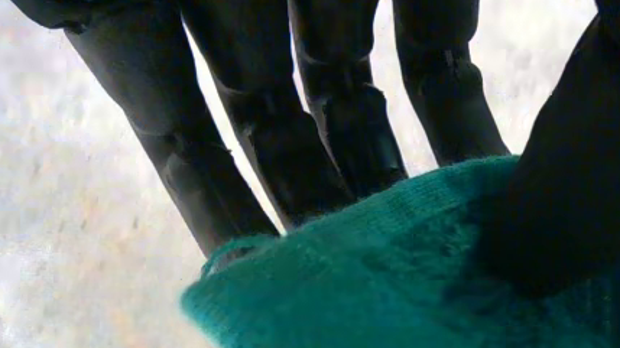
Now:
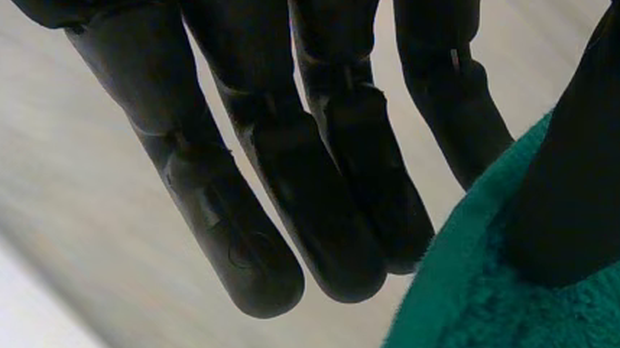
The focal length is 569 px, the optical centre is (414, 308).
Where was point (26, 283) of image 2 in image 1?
out of view
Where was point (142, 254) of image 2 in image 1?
out of view
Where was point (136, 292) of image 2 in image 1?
out of view
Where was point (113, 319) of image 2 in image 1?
out of view
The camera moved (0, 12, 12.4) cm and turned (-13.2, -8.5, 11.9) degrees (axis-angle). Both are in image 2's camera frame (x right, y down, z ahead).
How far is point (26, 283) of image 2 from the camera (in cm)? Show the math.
Match in image 1: out of view, so can't triangulate
Estimated depth ~ 59.7 cm
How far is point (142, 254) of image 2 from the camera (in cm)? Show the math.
Match in image 1: out of view, so can't triangulate
Estimated depth ~ 60.9 cm
